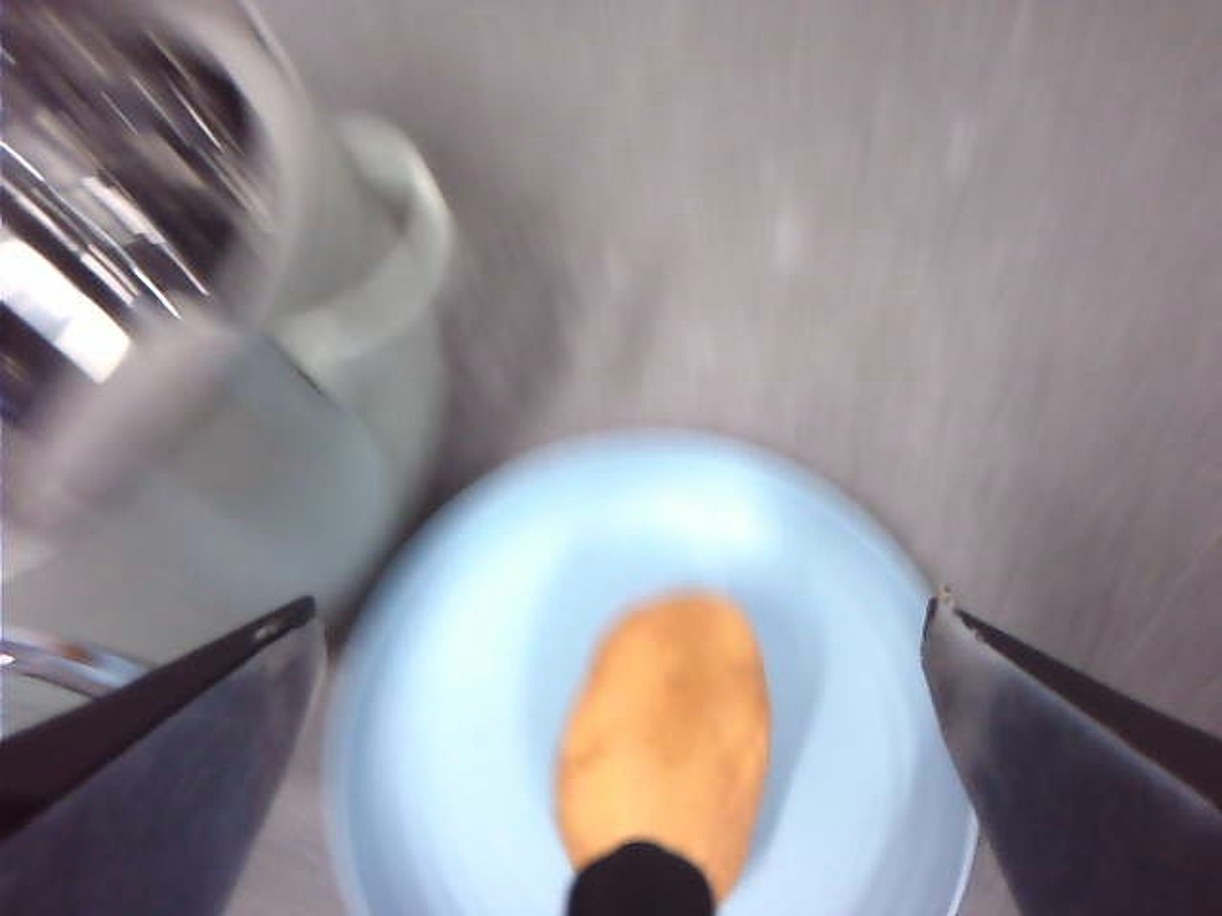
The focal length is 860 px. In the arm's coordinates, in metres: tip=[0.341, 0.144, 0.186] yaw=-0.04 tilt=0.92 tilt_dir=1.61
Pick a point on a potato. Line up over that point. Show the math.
Potato: at (663, 743)
Going straight down, the gripper lands at: (663, 771)
Offset right in the image: about 0.001 m
Offset up in the image: about 0.007 m
Image right, in the arm's axes = (cos(yaw), sin(yaw)) = (cos(-0.04), sin(-0.04)) = (0.999, -0.040)
Image up, in the arm's axes = (-sin(yaw), cos(yaw)) = (0.040, 0.999)
Move = offset right * image right + offset up * image up = 0.001 * (0.999, -0.040) + 0.007 * (0.040, 0.999) = (0.001, 0.007) m
Target = tip + move = (0.341, 0.144) + (0.001, 0.007) = (0.342, 0.151) m
Distance to move = sqrt(0.001^2 + 0.007^2) = 0.007 m
Lined up to begin with (within 0.02 m)? 0.007 < 0.02, so yes
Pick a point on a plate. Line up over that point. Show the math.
Plate: at (478, 630)
Going straight down, the gripper lands at: (663, 771)
Offset right in the image: about -0.067 m
Offset up in the image: about 0.058 m
Image right, in the arm's axes = (cos(yaw), sin(yaw)) = (cos(-0.04), sin(-0.04)) = (0.999, -0.040)
Image up, in the arm's axes = (-sin(yaw), cos(yaw)) = (0.040, 0.999)
Move = offset right * image right + offset up * image up = -0.067 * (0.999, -0.040) + 0.058 * (0.040, 0.999) = (-0.065, 0.061) m
Target = tip + move = (0.341, 0.144) + (-0.065, 0.061) = (0.276, 0.205) m
Distance to move = sqrt((-0.065)^2 + 0.061^2) = 0.089 m
Lined up to begin with (within 0.02 m)? 0.089 >= 0.02, so no
